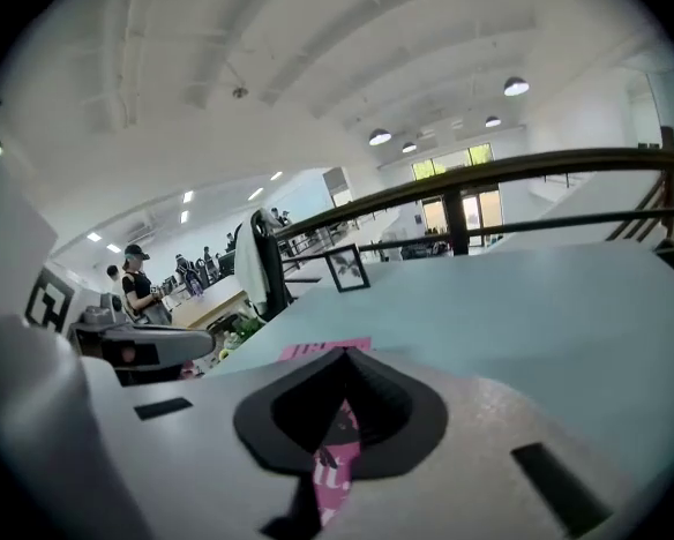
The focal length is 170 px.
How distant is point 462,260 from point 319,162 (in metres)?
4.739

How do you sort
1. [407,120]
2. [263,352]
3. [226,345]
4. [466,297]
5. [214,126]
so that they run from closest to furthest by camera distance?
[466,297]
[263,352]
[226,345]
[214,126]
[407,120]

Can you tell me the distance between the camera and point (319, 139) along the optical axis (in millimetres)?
3926

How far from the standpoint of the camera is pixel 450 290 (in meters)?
0.395

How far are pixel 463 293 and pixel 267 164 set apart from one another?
4098mm

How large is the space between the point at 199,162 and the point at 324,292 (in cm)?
345.8

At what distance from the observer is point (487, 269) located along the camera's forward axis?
39.2 cm

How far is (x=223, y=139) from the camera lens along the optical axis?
242.9cm

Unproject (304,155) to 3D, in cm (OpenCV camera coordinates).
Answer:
(-83.8, -282.7, 378.9)

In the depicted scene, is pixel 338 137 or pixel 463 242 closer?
pixel 463 242

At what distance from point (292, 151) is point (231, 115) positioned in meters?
1.556

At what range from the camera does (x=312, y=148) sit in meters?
3.882

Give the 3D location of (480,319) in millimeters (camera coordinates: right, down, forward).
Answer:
(286, 102, 281)

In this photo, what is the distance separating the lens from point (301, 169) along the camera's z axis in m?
3.859

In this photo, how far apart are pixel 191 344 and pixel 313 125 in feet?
17.030

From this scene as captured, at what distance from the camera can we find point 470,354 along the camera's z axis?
23.3 cm

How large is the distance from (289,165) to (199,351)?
4.394 m

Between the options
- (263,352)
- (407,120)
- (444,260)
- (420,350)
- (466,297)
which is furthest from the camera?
(407,120)

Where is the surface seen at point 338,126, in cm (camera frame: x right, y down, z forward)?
(1.0, -419.6, 419.2)

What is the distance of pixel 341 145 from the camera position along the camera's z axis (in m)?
4.492

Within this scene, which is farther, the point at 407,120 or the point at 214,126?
the point at 407,120

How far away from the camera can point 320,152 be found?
13.442ft

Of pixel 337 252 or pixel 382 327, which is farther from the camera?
pixel 337 252
